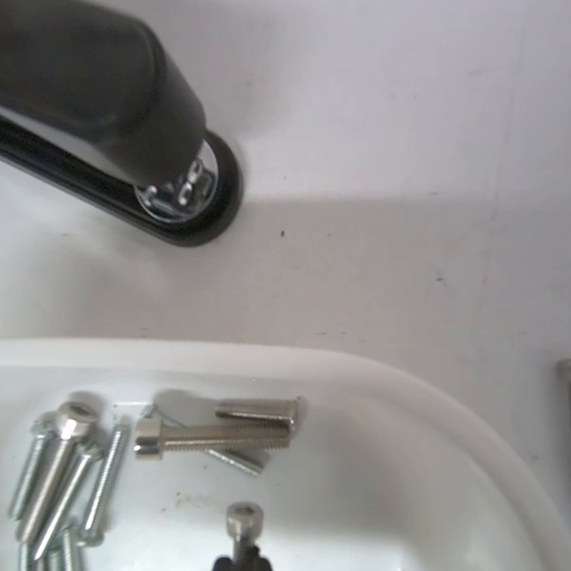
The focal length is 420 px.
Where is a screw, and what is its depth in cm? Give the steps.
Position in the image: (74, 418)
Edge pixels: (16, 536), (83, 404)
Size in pixels = sqrt((83 - 16)^2 + (536 - 404)^2) = 148 px
Physical size: about 4.8 cm
Distance from the camera = focal length * physical size / size in pixels = 420 * 4.8 / 148 = 13.6 cm
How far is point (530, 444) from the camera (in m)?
0.127
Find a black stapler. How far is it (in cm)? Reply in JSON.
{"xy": [49, 79], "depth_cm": 9.3}
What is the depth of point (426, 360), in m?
0.132
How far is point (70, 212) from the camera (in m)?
0.152
